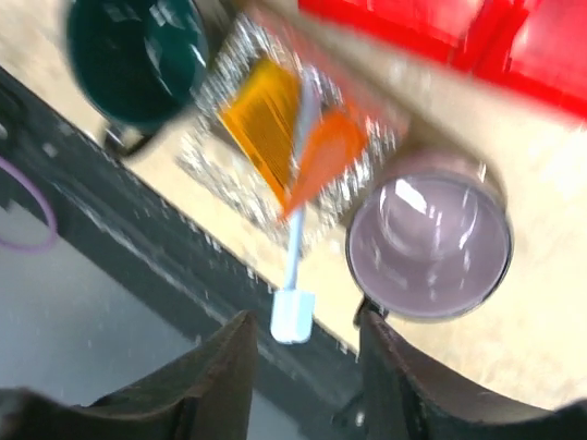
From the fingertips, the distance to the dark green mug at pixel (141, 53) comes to 9.8 in.
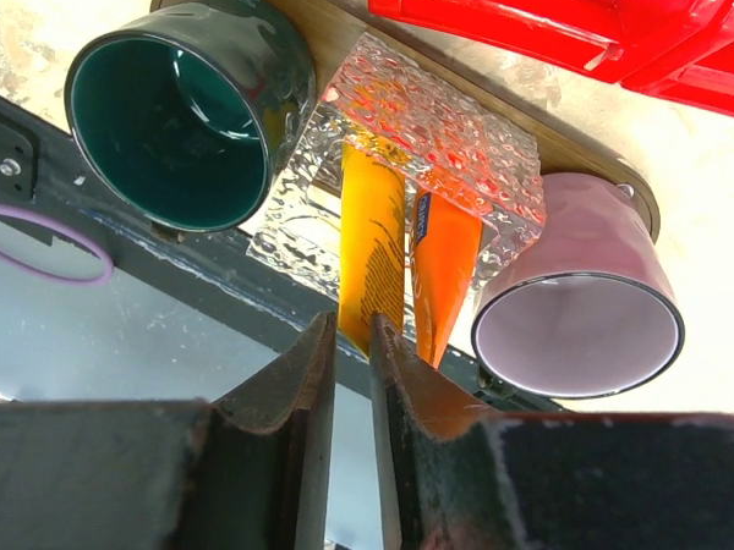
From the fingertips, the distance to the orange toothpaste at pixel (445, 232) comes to 2.3 in.
